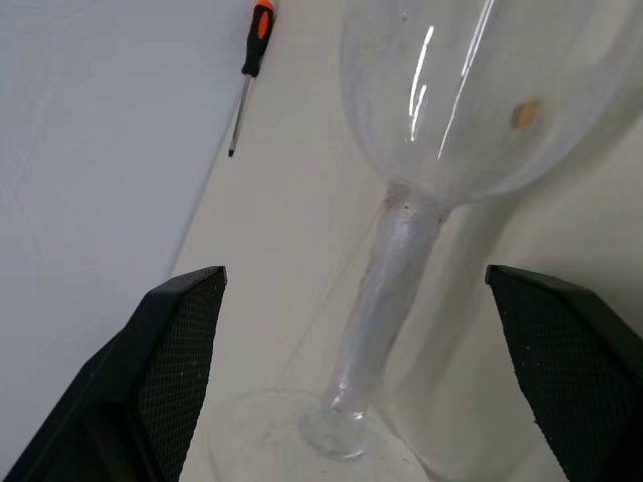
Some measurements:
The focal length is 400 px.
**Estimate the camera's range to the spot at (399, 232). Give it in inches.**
4.5 inches

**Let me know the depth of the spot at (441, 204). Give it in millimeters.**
108 millimeters

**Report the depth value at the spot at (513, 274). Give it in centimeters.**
9.2 centimeters

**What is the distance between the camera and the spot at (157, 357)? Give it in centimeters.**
6.2 centimeters

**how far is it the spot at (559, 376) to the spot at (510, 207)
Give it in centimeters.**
6.6 centimeters

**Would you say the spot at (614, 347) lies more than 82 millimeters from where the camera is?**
no

